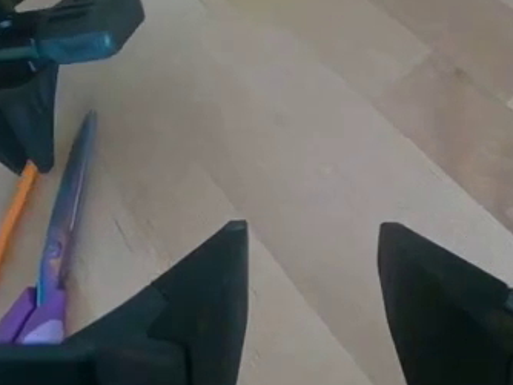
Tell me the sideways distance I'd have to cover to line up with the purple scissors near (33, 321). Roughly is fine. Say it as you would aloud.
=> left by thirteen centimetres
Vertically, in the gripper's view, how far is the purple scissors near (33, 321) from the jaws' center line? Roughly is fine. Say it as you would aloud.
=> down by eleven centimetres
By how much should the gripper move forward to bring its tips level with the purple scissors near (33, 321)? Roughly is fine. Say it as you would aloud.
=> twelve centimetres
